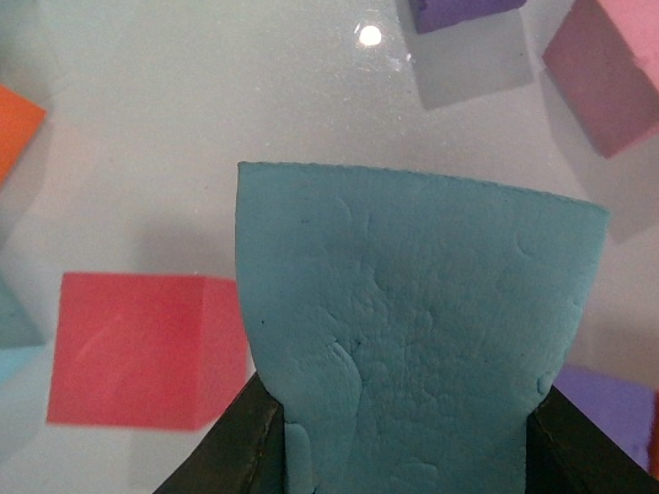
1. Which of point (203, 387) and point (51, 457) is at the greater distance from the camera?
That would be point (51, 457).
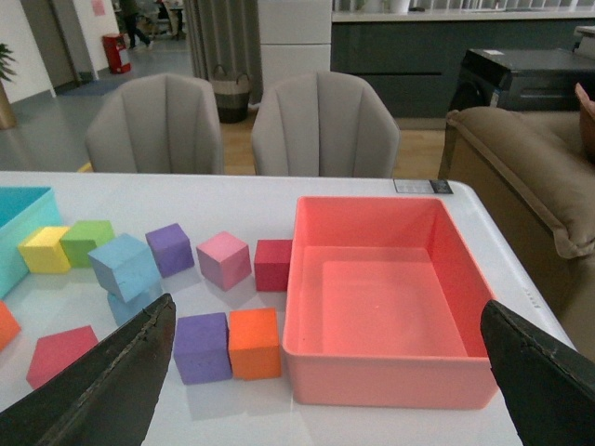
2. Which of point (234, 337) and point (54, 266) is at the greater distance from the camera?
That would be point (54, 266).
